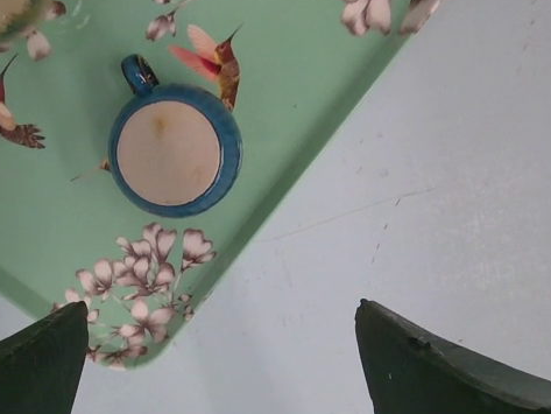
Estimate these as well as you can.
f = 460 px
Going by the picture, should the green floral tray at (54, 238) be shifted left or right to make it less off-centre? right
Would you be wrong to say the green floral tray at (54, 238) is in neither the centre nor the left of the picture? yes
